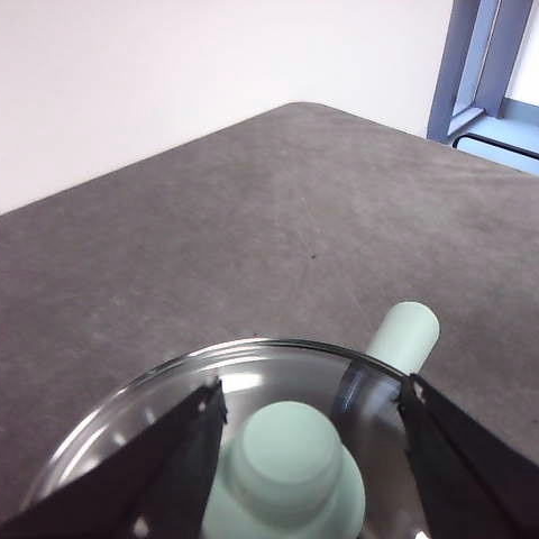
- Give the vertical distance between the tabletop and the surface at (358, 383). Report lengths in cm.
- Its height is 14 cm.
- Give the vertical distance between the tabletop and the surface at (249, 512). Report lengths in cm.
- Its height is 17 cm.
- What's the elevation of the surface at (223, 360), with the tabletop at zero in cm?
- It's 14 cm up.
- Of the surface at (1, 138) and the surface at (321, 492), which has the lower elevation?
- The surface at (1, 138) is lower.
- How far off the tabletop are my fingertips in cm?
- The drop is 22 cm.
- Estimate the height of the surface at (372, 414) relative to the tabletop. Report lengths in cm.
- Its height is 14 cm.
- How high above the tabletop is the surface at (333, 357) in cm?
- It's 15 cm up.
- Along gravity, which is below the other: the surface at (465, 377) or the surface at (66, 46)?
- It's the surface at (465, 377).
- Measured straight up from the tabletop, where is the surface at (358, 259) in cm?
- It's 0 cm up.
